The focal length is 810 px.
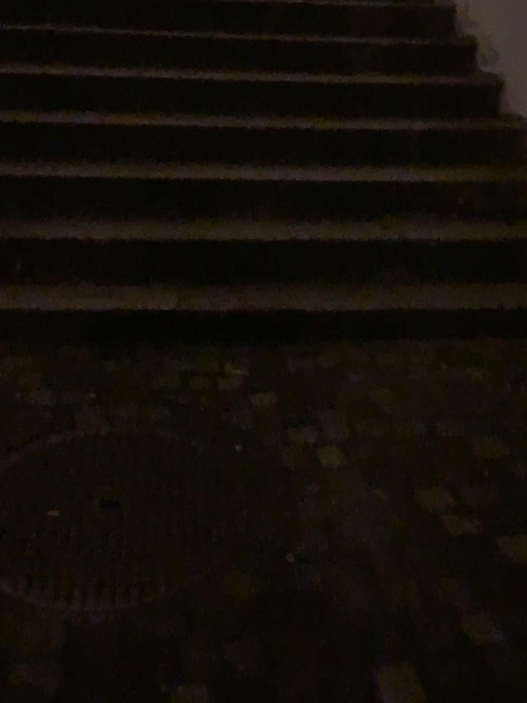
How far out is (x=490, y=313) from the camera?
2886 millimetres

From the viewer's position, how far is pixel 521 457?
220 cm

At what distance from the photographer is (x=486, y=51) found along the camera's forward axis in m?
3.81

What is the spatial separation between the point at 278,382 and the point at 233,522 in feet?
2.24

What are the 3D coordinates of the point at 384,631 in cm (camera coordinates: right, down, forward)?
(24, 55, 166)

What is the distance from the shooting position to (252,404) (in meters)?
2.48

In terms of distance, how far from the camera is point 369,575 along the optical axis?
1813mm

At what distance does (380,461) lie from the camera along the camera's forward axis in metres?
2.20

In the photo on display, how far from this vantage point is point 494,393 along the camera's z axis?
8.24 ft

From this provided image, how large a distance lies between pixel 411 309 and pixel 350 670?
1.55 meters

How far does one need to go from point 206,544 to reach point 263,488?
0.26 metres

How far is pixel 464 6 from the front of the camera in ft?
13.3

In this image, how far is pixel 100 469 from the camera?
2.17 metres

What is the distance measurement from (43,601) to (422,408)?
122 cm

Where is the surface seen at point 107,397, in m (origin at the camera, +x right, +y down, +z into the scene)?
(-0.47, 0.14, 2.48)

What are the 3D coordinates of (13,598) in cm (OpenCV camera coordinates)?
(-52, 51, 173)
